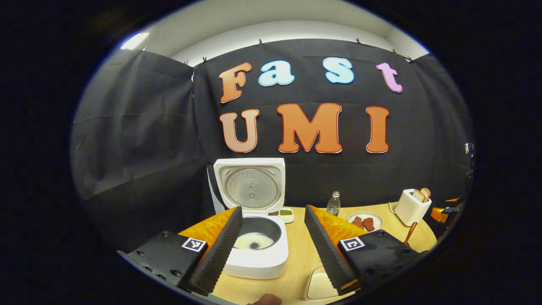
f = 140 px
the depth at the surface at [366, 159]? ~63.2 centimetres
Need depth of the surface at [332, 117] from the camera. ~65.6 centimetres
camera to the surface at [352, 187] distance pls ~68.0 centimetres
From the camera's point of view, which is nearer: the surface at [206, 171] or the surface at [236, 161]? The surface at [236, 161]
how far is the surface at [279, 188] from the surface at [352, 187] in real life ~51.8 centimetres
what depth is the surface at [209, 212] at ~106.3 centimetres
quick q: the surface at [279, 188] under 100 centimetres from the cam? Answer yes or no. Yes
